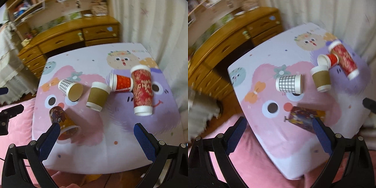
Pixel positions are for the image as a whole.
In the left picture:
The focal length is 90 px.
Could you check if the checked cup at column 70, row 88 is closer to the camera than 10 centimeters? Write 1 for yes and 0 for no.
0
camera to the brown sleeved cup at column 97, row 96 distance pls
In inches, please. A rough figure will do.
11 inches.
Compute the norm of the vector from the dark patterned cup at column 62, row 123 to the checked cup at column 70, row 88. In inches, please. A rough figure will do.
5 inches.
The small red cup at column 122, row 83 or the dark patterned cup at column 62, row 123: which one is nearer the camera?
The dark patterned cup.
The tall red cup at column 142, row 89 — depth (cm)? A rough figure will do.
26 centimeters.
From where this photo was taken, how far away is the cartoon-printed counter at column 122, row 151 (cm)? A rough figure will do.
24 centimeters.
